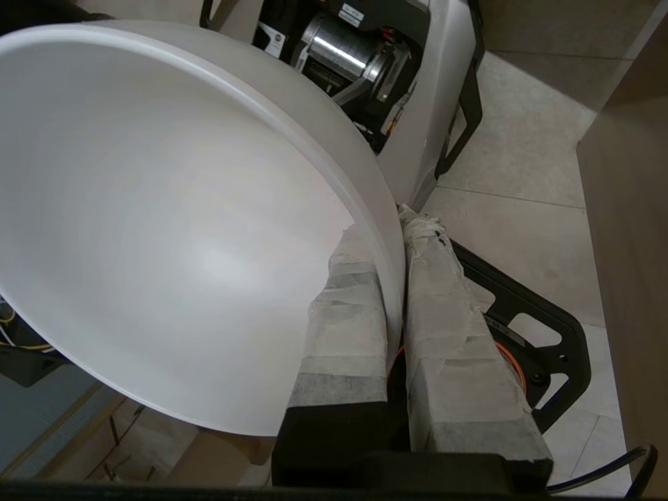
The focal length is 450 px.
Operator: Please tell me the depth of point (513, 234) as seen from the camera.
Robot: Approximately 1162 mm.
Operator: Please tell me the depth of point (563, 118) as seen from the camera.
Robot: Approximately 982 mm.
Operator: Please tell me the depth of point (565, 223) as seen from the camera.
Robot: Approximately 1098 mm.
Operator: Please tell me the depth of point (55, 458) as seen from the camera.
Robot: Approximately 2107 mm.
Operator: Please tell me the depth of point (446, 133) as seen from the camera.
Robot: Approximately 871 mm.
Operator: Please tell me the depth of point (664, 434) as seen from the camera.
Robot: Approximately 320 mm.
